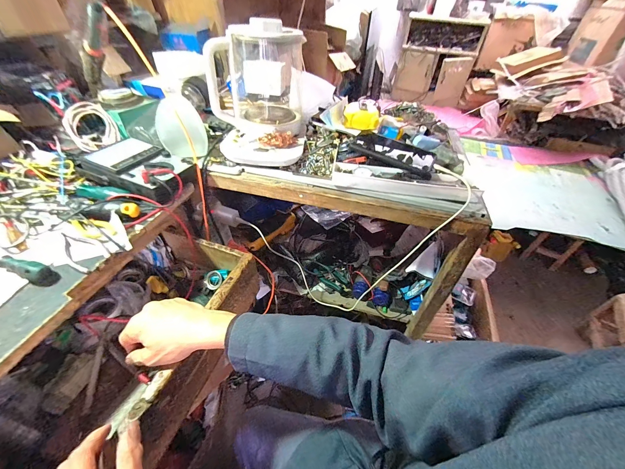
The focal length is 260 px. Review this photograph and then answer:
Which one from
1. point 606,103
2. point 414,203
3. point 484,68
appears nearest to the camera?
point 414,203

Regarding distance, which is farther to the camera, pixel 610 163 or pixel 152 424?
pixel 610 163

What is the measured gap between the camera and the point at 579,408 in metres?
0.146

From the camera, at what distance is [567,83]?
1.563 m

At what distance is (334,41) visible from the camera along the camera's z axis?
170.4cm

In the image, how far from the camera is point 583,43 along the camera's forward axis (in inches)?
65.56

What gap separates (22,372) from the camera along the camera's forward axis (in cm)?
40.2

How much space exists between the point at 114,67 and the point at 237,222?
1.519 ft

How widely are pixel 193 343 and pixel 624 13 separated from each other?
2454 mm

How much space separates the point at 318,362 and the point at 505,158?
191.1cm

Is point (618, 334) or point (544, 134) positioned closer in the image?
point (618, 334)

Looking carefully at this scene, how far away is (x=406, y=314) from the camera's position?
2.420ft

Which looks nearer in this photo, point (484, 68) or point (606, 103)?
point (606, 103)

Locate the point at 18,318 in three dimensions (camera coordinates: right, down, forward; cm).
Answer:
(-35.4, 10.2, 32.0)

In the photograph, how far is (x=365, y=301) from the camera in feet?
2.529

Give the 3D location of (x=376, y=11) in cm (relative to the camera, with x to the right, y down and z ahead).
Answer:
(53.6, -187.5, 222.3)

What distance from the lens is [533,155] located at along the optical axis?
5.897 feet

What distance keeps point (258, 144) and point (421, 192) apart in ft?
1.100

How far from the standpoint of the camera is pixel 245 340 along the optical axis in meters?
0.343

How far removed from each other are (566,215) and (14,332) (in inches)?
72.67

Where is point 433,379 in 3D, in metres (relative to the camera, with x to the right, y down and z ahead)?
(0.116, 0.138, 0.252)

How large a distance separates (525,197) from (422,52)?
1.454m

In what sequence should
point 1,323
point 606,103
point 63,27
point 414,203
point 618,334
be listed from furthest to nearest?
point 606,103 → point 618,334 → point 63,27 → point 414,203 → point 1,323
